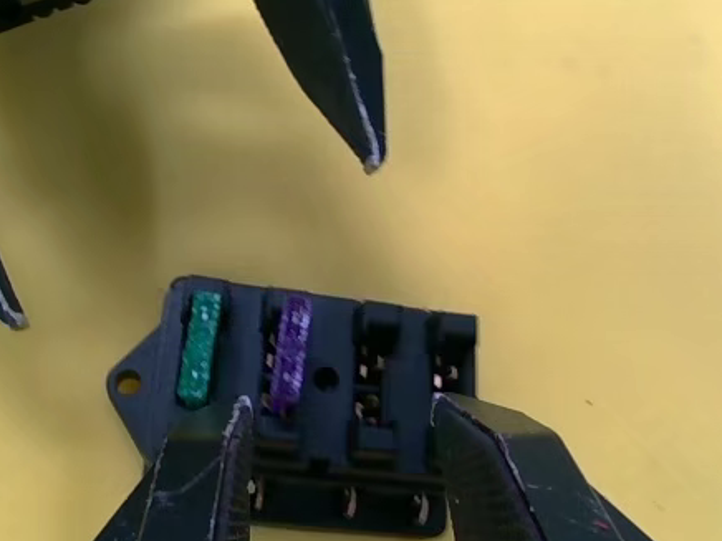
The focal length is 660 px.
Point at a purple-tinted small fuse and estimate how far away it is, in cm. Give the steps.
Pixel: (292, 341)
Edge pixels: (282, 412), (298, 295)
Size in pixels = sqrt((298 - 282)^2 + (412 - 295)^2) = 118 px
True size ≈ 2.5 cm
Distance = focal length * true size / size in pixels = 660 * 2.5 / 118 = 14.0 cm
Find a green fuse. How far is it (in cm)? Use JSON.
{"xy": [196, 359], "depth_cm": 13.2}
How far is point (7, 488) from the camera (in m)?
0.138
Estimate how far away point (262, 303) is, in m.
0.141
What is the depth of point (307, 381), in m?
0.137
